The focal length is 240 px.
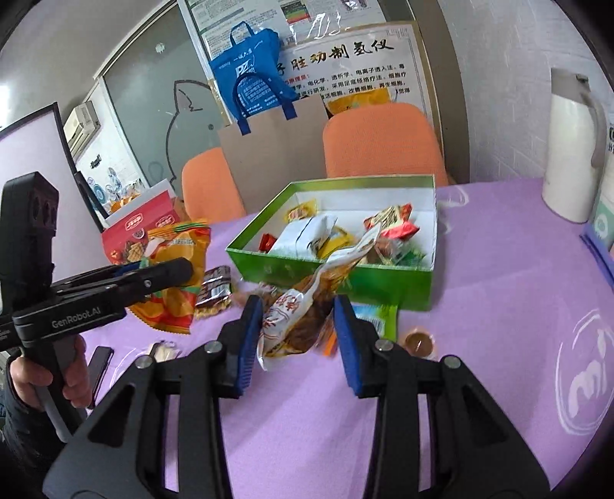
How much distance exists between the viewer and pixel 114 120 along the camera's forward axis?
1.135 m

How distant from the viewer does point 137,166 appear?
4.454 ft

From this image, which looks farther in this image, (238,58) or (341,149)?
(238,58)

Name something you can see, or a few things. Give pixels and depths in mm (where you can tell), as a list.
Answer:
- white-brown snack pouch [296, 319]: 126 mm
- white thermos [572, 150]

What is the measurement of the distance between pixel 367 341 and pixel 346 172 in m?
0.656

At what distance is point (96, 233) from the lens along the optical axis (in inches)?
25.39

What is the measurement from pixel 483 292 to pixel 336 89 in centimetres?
93.1

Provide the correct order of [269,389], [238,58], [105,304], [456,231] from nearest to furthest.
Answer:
[105,304]
[269,389]
[456,231]
[238,58]

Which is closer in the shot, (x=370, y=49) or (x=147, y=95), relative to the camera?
(x=370, y=49)

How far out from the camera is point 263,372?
9.13 inches

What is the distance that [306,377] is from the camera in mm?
214

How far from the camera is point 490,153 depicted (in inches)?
23.71

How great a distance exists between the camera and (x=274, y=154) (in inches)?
31.92

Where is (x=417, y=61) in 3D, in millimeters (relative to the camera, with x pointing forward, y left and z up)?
(646, -486, 725)

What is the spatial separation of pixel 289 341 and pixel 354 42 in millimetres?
1028

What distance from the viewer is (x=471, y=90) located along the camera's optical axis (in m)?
0.572

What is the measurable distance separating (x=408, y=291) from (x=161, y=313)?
8.89 inches

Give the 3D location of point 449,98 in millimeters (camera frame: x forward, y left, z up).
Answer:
(695, -638, 597)
